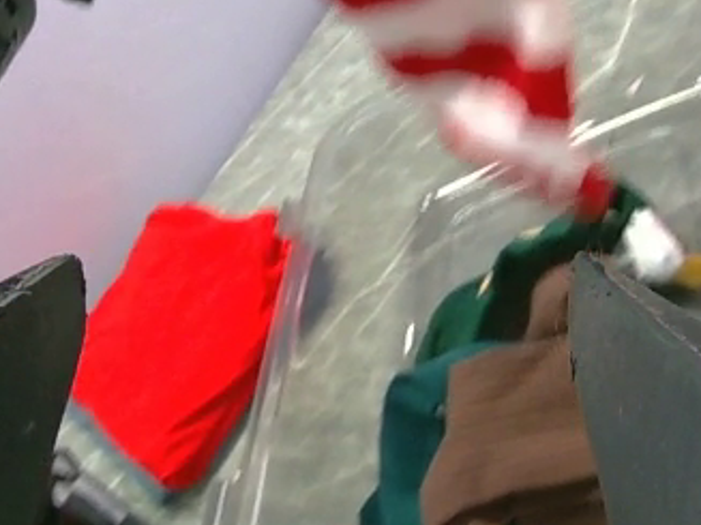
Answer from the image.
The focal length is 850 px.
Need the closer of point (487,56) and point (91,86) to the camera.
Point (487,56).

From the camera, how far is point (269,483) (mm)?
602 mm.

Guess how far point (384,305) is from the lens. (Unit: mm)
629 mm.

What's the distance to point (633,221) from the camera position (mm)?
452 mm.

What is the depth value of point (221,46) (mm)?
1001 mm.

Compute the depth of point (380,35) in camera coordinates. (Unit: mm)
192 mm.

